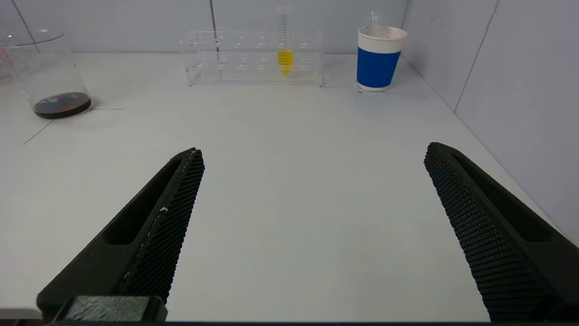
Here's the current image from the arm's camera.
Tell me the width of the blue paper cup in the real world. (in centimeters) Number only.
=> 6.3
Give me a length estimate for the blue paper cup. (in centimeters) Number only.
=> 11.0
